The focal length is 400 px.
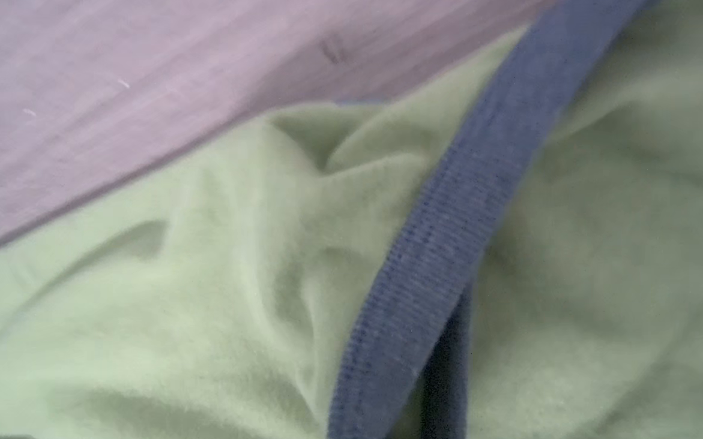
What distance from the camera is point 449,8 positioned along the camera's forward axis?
110mm

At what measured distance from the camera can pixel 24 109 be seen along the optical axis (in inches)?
7.06

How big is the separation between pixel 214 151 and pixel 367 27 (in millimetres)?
62

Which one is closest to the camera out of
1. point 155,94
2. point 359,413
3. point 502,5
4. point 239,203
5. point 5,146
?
point 359,413

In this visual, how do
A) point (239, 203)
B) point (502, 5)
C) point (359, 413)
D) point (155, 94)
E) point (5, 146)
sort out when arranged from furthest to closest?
point (5, 146)
point (155, 94)
point (239, 203)
point (502, 5)
point (359, 413)

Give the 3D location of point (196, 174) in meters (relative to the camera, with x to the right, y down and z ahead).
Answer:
(-0.052, -0.014, 0.139)

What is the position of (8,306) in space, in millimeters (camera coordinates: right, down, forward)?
(-149, 35, 182)

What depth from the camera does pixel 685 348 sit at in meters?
0.090

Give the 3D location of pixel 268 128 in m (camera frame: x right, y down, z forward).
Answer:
(-0.025, -0.026, 0.126)

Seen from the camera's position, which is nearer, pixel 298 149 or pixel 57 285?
pixel 298 149

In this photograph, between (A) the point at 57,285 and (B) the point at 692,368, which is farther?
(A) the point at 57,285

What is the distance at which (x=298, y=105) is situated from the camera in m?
0.128

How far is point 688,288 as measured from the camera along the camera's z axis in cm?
9.0

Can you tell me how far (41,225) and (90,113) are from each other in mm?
54

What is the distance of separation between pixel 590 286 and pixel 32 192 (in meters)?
0.218

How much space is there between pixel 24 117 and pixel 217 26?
0.348ft

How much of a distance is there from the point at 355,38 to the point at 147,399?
0.133 m

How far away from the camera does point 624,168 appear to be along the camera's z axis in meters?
0.094

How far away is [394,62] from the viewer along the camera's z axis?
11.7cm

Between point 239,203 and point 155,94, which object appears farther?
point 155,94

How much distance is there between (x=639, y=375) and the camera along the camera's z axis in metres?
0.093

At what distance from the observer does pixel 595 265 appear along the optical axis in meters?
0.096

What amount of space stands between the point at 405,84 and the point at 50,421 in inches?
7.03
